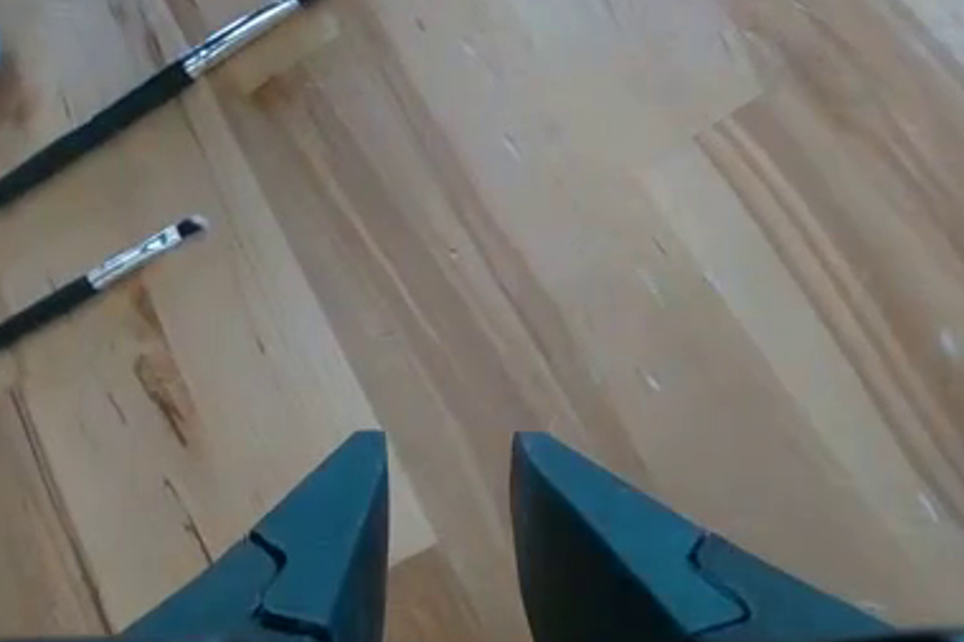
Projected onto the approach axis, the distance from the fingertips to the thin brush located at 128,260 comes to 6 inches.
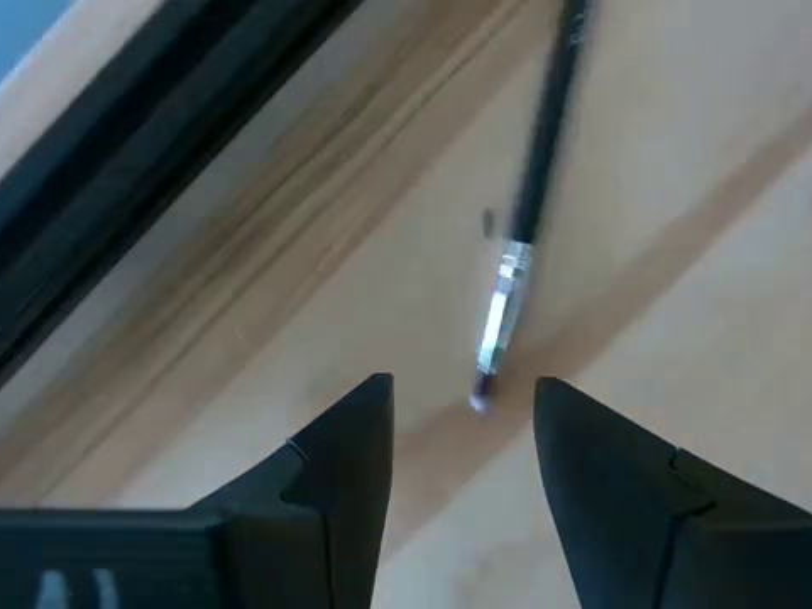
Projected onto the approach axis, the distance from the fingertips to the black frame rail located at 215,51 comes to 1 inch.
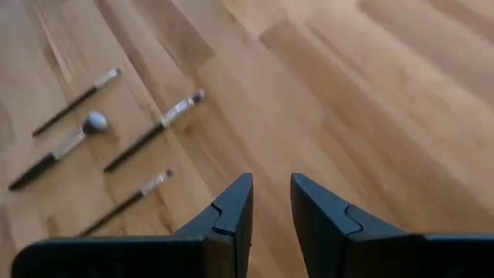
Projected onto the approach axis, the distance from the fingertips to the thin brush located at 189,103 comes to 7 inches.
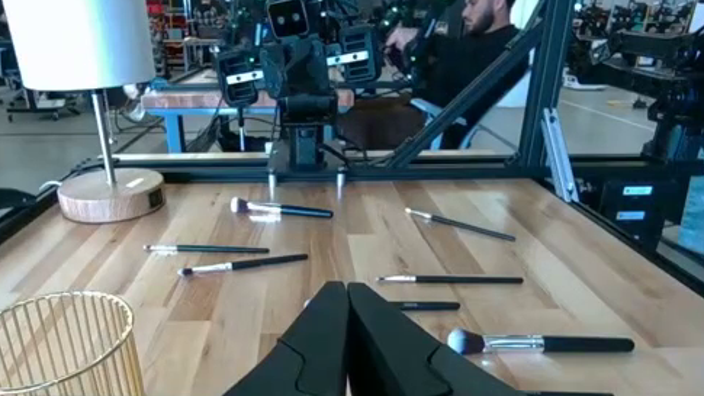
Projected onto the approach axis, the distance from the fingertips to the dark-handled brush located at 495,344 comes to 9 inches.
